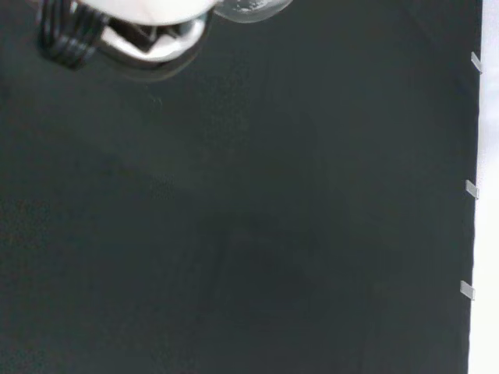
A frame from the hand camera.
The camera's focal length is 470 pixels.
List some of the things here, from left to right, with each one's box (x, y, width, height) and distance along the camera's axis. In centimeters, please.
gray tape piece: [461, 280, 15, 21]; 73.1 cm
gray tape piece: [465, 180, 15, 19]; 78.4 cm
gray tape piece: [471, 52, 12, 22]; 86.5 cm

